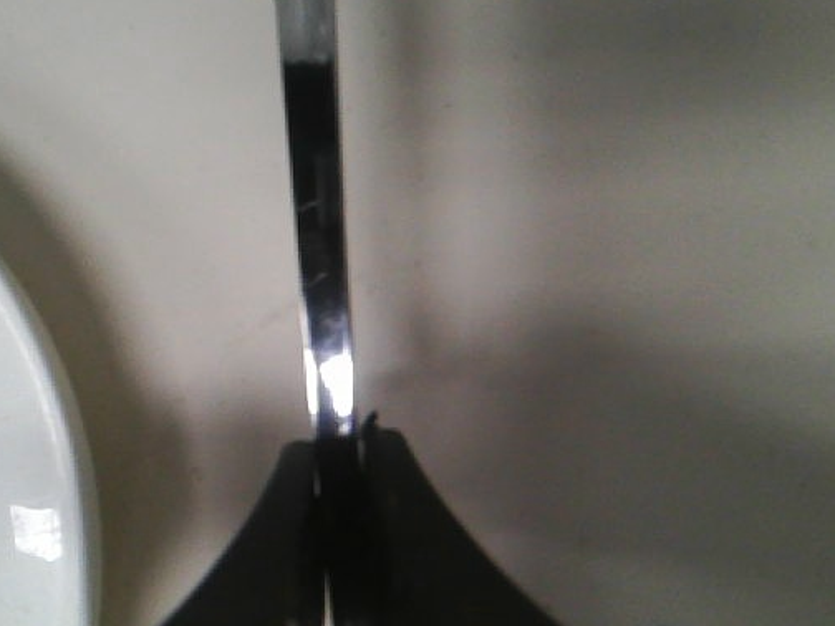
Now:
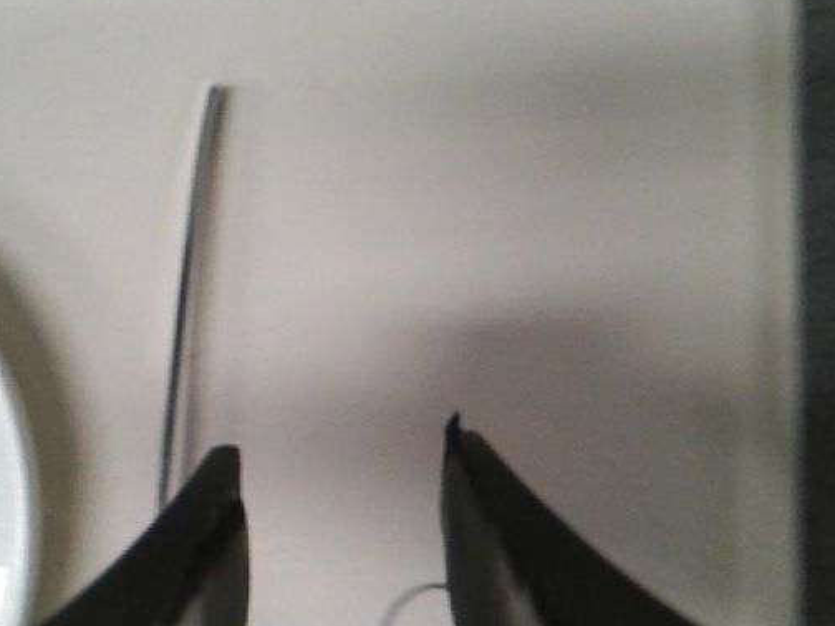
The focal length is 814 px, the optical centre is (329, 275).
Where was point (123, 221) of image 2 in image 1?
[184, 116]
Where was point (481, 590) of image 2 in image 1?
on the gripper
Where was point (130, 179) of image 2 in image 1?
[191, 58]
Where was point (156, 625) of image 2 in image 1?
on the gripper
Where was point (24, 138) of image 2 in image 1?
[43, 5]
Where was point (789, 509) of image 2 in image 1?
out of view
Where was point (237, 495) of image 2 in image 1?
on the gripper
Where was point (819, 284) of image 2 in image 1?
out of view
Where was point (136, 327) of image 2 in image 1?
[208, 261]
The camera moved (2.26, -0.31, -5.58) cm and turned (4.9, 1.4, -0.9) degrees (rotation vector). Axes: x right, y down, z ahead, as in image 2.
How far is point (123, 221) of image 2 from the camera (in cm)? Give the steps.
In image 1: (184, 116)
Lens distortion: small
Corrected for the turn = (184, 116) rotated by (-4.9, -1.4, 0.9) degrees = (167, 184)
Parallax in x = 167 - 123 = 44 px
Pixels from centre = 167 - 329 = -162 px
Depth = (focal length * move right - pixels from centre * move ahead) / parallax = (814 * 2.26 - (-162) * (-5.58)) / 44 = (1839.64 - 903.96) / 44 = 935.68 / 44 = 21.3 cm
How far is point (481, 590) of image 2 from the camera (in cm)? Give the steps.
In image 1: it moves with the camera, so can't triangulate
Depth: about 9.1 cm
